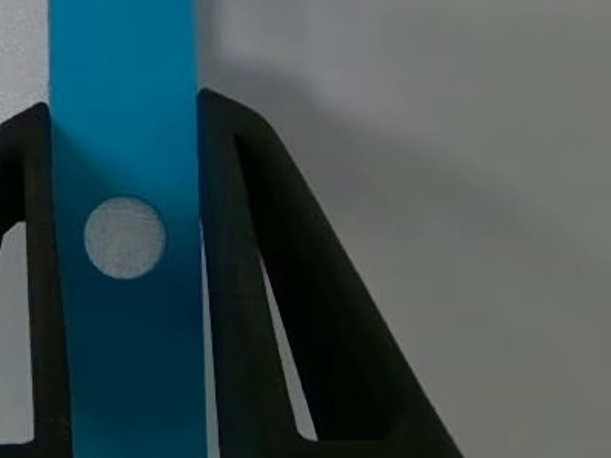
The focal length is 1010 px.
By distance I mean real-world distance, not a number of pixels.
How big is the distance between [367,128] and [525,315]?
34 millimetres

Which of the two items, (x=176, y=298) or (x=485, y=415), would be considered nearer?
(x=176, y=298)

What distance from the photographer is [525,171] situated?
15.1 cm

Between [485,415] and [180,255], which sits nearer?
[180,255]

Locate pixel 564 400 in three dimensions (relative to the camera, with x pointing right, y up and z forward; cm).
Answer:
(3.4, -2.4, 15.5)

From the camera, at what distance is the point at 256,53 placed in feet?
0.467

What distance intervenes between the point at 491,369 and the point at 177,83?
0.062 meters

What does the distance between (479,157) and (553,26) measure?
21 mm

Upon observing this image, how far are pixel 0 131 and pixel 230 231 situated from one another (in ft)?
0.112

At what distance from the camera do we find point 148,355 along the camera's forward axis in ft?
0.409

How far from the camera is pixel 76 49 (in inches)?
4.82

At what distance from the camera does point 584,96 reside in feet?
0.497

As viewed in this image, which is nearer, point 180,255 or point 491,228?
point 180,255

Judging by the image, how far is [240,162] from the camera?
0.406 ft

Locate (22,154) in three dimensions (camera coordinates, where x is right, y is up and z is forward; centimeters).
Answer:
(-3.4, 0.9, 11.9)

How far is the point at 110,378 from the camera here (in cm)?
12.4

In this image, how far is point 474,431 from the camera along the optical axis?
15.3 centimetres

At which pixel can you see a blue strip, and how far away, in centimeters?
(123, 73), 12.4 centimeters
